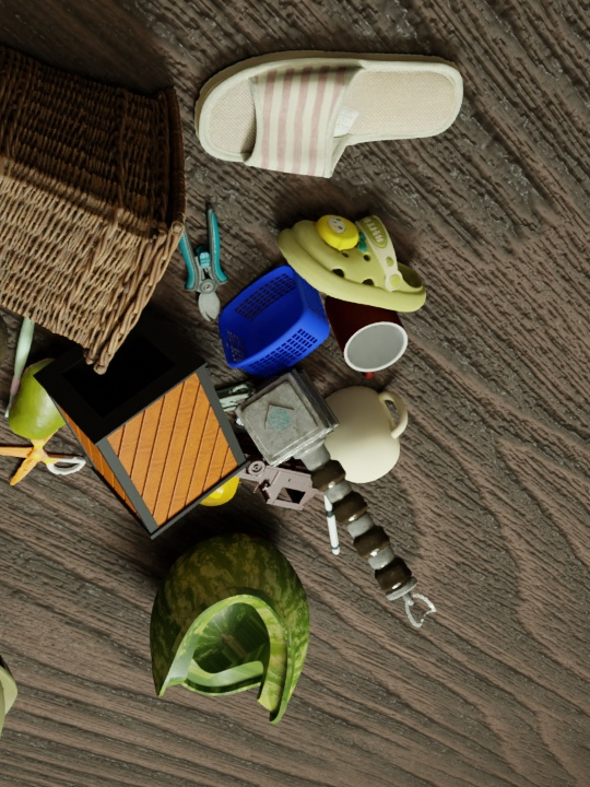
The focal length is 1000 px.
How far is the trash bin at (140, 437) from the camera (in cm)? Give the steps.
Opposite edges: (69, 350), (177, 521)
Real size across the view ≈ 22.1 cm
Apparent size = √((177 − 69)² + (521 − 350)²) = 202 px
Depth = focal length × real size ÷ apparent size = 1000 × 22.1 ÷ 202 = 109.4 cm
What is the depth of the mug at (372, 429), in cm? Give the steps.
Opposite edges: (366, 386), (366, 483)
Real size across the view ≈ 12.2 cm
Apparent size = 483 − 386 = 97 px
Depth = focal length × real size ÷ apparent size = 1000 × 12.2 ÷ 97 = 125.8 cm
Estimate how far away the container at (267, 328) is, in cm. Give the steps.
Opposite edges: (225, 357), (319, 295)
Real size across the view ≈ 12.5 cm
Apparent size = √((319 − 225)² + (357 − 295)²) = 113 px
Depth = focal length × real size ÷ apparent size = 1000 × 12.5 ÷ 113 = 110.6 cm
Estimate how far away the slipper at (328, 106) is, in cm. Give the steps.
Opposite edges: (194, 108), (455, 120)
Real size across the view ≈ 24.8 cm
Apparent size = √((455 − 194)² + (120 − 108)²) = 261 px
Depth = focal length × real size ÷ apparent size = 1000 × 24.8 ÷ 261 = 95.0 cm
